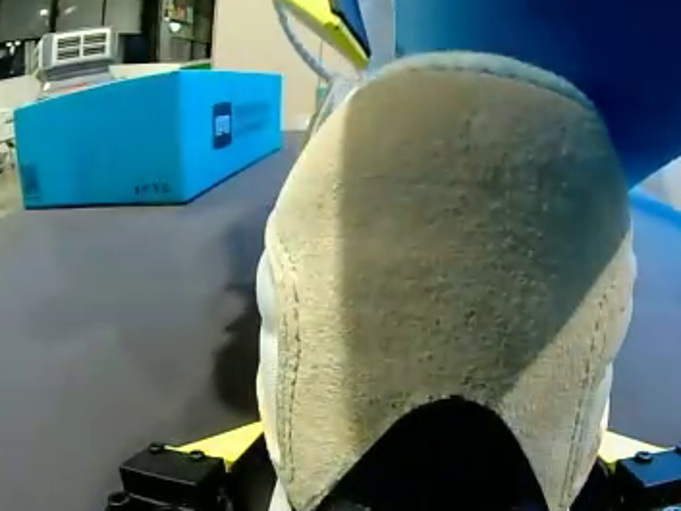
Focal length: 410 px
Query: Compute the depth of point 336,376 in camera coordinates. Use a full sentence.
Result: From the viewpoint of this photo, point 336,376 is 61 millimetres away.
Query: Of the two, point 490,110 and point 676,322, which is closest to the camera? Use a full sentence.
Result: In this photo, of point 490,110 and point 676,322, the one closer to the camera is point 490,110.
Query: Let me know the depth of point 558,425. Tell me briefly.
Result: Along the camera's viewing axis, point 558,425 is 55 millimetres out.
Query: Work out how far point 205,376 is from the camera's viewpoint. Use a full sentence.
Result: In this image, the depth of point 205,376 is roughly 171 millimetres.
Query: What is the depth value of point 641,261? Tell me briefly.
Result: Point 641,261 is at a depth of 276 millimetres.
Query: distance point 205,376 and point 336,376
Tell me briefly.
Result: The 3D distance between point 205,376 and point 336,376 comes to 130 millimetres.
